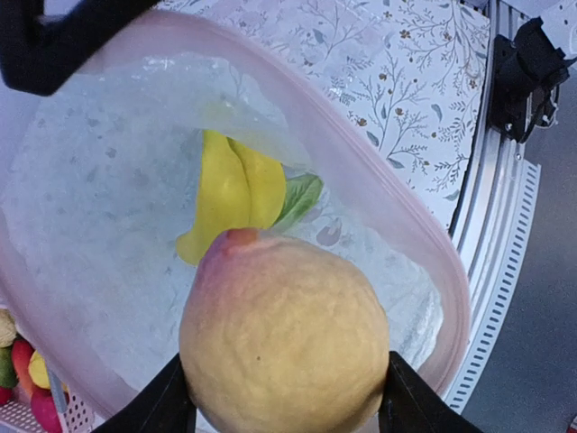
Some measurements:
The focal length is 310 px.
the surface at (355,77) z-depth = 389 millimeters
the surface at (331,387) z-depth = 67 millimeters
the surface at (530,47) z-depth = 266 millimeters
